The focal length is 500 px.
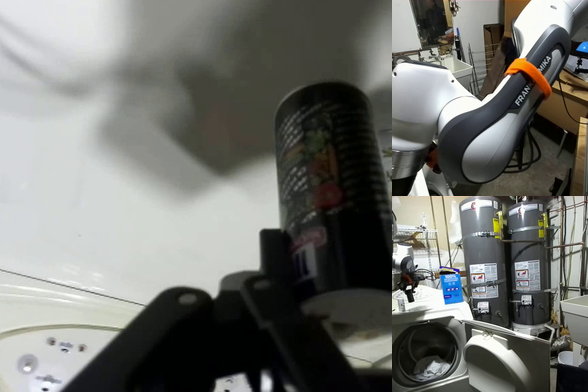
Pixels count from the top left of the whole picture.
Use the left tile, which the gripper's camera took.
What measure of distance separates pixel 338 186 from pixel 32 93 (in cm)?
22.3

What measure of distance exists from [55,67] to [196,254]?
0.675 feet

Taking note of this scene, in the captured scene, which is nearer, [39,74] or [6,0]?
[6,0]

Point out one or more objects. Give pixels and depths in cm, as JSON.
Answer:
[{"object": "pepper cellar", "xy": [326, 168], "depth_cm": 17.1}]

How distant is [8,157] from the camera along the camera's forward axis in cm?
37.5

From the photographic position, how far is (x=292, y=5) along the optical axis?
0.243m

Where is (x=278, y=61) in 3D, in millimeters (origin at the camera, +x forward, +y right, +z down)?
(269, 45, -74)

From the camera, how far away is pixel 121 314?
531mm

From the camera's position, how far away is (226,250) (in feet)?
1.405

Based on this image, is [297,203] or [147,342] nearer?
[147,342]

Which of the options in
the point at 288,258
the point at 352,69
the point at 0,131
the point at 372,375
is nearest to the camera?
the point at 372,375

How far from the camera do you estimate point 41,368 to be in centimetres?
54.6

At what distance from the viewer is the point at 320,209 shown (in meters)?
0.162

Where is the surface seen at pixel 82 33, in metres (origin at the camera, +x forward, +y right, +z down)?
(0.279, -0.060, -0.088)

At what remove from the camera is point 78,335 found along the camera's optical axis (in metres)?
0.516

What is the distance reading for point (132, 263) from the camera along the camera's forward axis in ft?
1.533

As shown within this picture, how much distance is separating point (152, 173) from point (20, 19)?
0.130m

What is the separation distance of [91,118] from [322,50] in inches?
6.07
